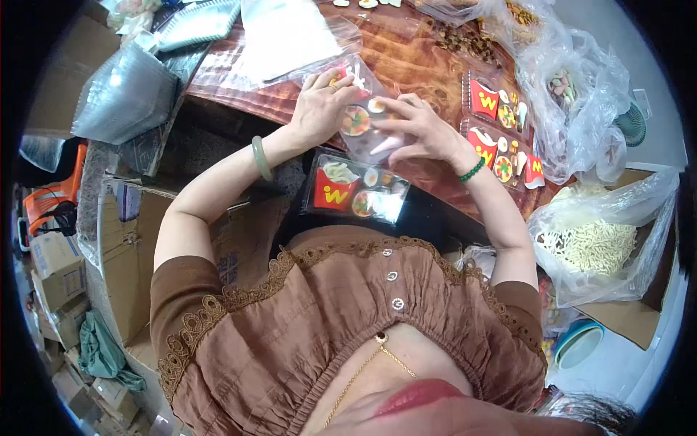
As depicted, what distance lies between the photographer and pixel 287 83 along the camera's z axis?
0.334 m

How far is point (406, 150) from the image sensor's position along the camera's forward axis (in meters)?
0.335

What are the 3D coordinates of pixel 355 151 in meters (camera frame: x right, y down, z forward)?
(0.002, -0.119, 0.362)

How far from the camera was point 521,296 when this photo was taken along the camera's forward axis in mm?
223

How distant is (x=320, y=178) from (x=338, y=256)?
0.199 meters

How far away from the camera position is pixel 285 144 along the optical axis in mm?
285

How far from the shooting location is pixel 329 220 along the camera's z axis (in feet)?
1.426

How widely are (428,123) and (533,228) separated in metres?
0.414

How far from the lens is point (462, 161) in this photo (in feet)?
1.049

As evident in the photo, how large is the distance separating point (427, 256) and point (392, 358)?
119 millimetres

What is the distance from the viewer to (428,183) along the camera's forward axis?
39.4 centimetres

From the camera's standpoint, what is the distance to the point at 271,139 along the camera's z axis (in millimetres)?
284

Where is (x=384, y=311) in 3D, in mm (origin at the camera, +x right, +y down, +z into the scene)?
(28, 82, 193)

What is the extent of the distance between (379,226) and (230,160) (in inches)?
12.77

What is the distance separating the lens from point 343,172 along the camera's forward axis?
0.402 meters

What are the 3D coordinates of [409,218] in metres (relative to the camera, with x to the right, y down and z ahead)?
(0.132, -0.010, 0.518)

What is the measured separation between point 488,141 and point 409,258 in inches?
12.70
